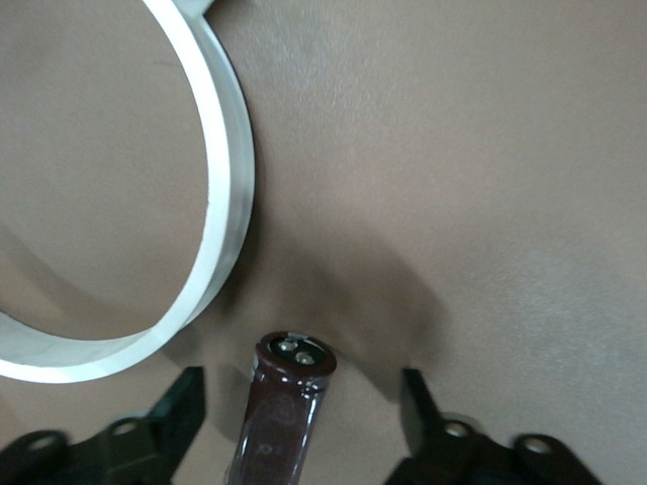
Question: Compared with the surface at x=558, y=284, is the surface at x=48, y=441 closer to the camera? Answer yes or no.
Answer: yes

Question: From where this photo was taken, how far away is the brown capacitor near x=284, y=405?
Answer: 0.130 m

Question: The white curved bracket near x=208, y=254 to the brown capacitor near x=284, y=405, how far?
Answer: 0.056 m

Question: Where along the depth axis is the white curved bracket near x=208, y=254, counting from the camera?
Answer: 0.127 m

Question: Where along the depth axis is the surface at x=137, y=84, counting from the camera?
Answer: 0.145 m

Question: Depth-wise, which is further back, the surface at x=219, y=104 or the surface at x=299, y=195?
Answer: the surface at x=299, y=195

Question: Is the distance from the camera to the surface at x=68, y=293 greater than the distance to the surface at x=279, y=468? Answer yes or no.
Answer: yes

